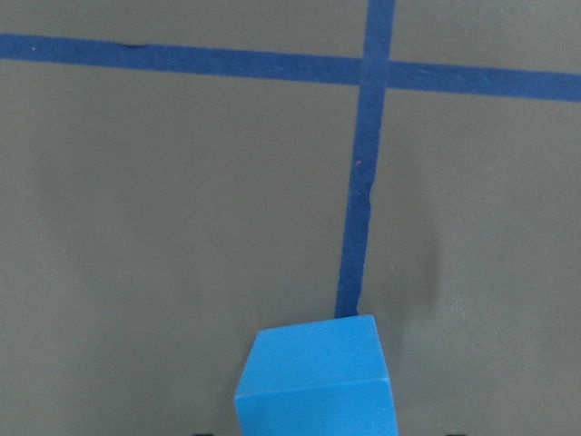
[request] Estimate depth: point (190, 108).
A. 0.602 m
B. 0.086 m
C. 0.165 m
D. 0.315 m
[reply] C
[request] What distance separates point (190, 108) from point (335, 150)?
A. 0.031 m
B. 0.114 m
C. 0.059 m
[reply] C
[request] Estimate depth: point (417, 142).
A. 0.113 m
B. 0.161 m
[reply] B
